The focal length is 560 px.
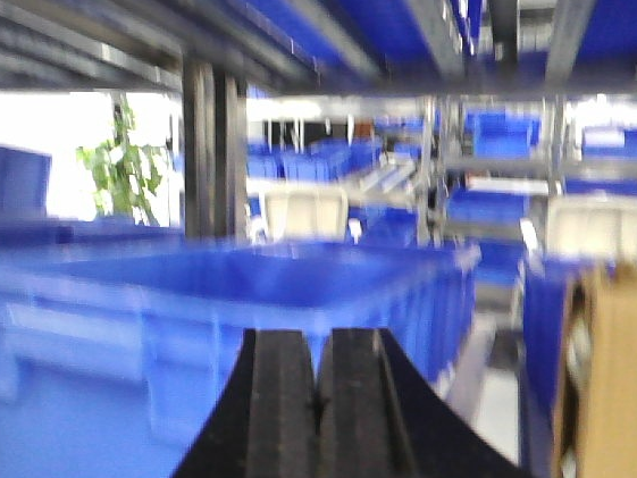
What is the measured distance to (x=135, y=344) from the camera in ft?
1.10

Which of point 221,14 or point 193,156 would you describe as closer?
point 221,14

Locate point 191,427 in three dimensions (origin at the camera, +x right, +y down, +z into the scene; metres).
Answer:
(-0.074, 0.109, 0.331)

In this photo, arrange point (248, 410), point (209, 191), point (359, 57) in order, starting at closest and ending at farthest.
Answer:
point (248, 410) < point (359, 57) < point (209, 191)

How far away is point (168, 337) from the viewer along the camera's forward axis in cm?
32.8

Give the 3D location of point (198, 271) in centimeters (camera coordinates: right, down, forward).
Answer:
(-16.1, 4.4, 74.8)

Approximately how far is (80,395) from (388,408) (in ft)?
1.05

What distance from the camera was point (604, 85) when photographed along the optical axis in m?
0.94

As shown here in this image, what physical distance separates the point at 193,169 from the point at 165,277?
1.195 feet

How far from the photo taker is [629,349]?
0.35 meters

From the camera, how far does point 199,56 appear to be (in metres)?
0.86

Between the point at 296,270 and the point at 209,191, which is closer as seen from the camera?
the point at 296,270

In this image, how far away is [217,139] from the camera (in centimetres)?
101.4

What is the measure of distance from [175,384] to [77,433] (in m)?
0.08

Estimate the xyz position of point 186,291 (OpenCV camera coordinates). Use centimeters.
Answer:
(-17.2, 6.8, 73.0)

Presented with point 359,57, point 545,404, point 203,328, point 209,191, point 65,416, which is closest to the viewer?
point 203,328

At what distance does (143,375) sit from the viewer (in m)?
0.34

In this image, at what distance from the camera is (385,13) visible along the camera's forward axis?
797mm

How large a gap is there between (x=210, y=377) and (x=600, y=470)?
9.59 inches

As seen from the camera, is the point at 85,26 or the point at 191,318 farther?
the point at 85,26

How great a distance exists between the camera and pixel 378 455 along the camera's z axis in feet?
0.26

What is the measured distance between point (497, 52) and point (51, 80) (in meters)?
0.95

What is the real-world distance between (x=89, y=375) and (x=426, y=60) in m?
0.86
